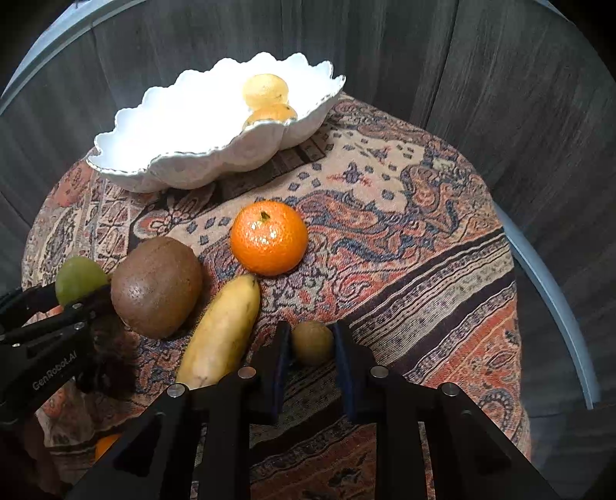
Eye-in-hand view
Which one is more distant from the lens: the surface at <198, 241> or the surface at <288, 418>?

The surface at <198, 241> is deeper.

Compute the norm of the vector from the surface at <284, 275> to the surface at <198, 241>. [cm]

~7 cm

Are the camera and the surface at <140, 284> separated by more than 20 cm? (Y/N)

N.

